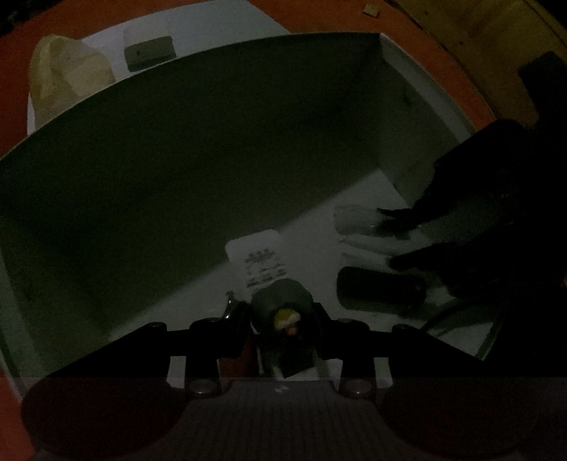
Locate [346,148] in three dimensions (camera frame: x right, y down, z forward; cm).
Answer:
(7.4, -10.4, 28.0)

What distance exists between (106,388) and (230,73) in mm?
184

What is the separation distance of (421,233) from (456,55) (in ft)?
2.33

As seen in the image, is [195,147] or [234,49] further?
[195,147]

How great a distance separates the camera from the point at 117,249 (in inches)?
7.55

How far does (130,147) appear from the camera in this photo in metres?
0.15

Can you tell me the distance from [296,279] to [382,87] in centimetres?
21.2

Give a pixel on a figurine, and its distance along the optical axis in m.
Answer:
[283,312], 0.131 m

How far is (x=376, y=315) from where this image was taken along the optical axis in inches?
9.10

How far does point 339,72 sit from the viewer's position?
0.715 feet

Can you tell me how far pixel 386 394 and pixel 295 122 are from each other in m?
0.27

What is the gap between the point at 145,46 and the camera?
20.7cm

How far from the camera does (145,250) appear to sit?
0.650ft

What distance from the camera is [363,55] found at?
206 millimetres

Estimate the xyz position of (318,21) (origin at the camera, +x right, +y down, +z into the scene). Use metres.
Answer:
(0.073, -0.416, 0.369)

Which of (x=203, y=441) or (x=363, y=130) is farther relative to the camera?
(x=363, y=130)

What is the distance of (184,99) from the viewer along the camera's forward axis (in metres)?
0.15

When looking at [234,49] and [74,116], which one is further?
[234,49]
